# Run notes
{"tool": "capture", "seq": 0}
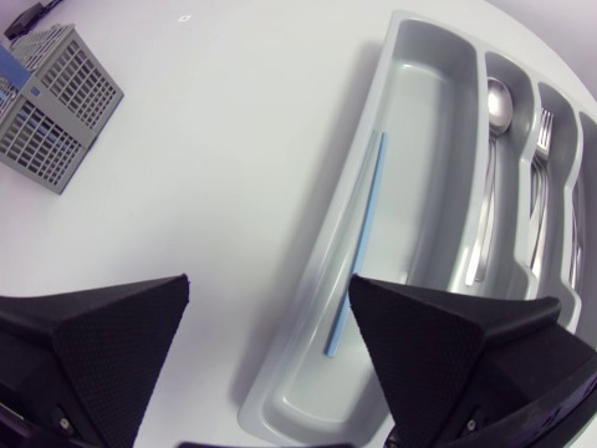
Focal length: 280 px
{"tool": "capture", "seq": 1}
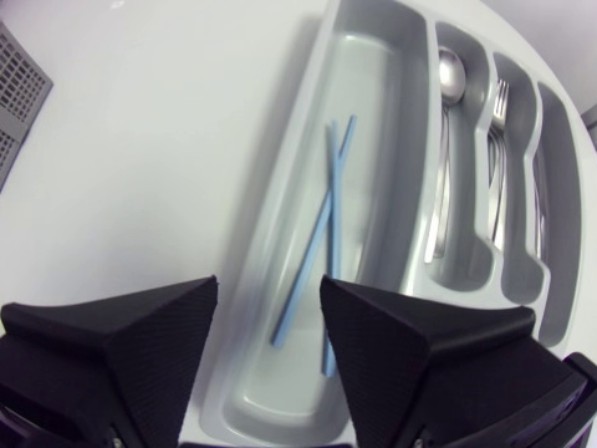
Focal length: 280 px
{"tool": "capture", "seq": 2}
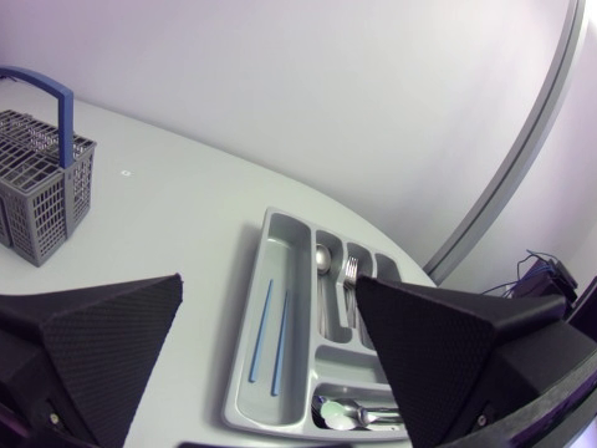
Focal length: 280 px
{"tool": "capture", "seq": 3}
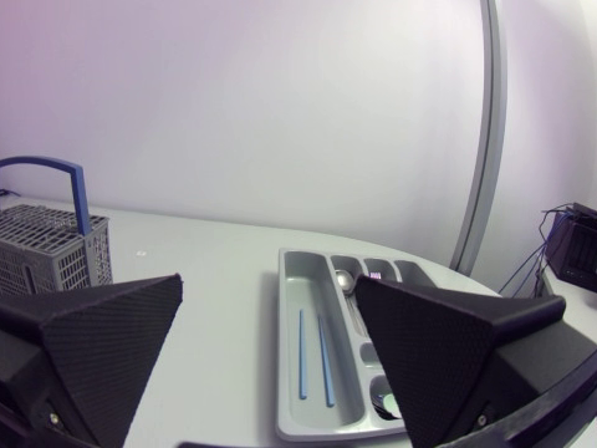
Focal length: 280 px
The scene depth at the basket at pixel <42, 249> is 23 centimetres.
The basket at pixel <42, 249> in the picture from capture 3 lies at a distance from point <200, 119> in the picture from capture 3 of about 58 centimetres.
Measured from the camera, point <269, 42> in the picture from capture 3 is 66 centimetres away.
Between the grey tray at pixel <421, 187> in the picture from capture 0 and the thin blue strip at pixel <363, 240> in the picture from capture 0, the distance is 7 centimetres.
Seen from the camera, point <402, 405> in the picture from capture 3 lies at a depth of 7 centimetres.
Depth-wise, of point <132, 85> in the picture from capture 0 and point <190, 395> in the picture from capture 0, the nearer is point <190, 395> in the picture from capture 0.
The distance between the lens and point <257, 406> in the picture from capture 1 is 16 centimetres.
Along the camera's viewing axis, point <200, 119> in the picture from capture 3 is 70 centimetres out.
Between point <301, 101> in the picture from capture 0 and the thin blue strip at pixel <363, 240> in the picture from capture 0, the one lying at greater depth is point <301, 101> in the picture from capture 0.
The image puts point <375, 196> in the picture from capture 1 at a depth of 20 centimetres.
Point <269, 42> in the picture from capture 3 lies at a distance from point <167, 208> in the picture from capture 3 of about 56 centimetres.
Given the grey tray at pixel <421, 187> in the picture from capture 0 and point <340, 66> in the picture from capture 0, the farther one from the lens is point <340, 66> in the picture from capture 0.
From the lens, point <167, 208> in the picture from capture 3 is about 77 centimetres away.
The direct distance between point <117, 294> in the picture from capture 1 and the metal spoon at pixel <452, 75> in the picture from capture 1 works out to 33 centimetres.
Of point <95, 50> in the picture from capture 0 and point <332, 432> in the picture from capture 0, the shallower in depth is point <332, 432> in the picture from capture 0.
